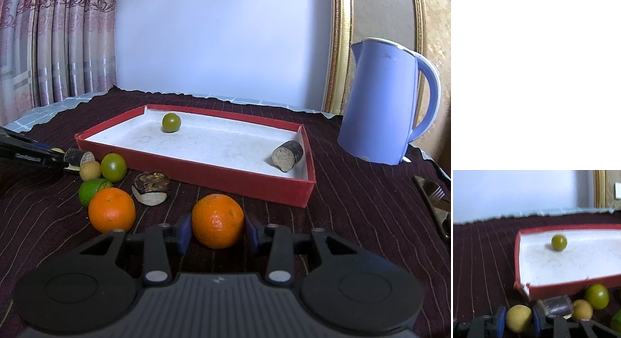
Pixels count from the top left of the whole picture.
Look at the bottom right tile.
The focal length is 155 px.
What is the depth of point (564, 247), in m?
0.30
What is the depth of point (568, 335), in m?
0.08
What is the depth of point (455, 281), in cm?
26.8
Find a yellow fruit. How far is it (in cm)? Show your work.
Location: (518, 318)
Endpoints: (515, 332), (522, 304)
Apparent span = √((522 - 515)² + (332 - 304)²) = 29 px
True span ≈ 2.6 cm
Distance = focal length · true span / apparent span = 155 · 2.6 / 29 = 13.9 cm
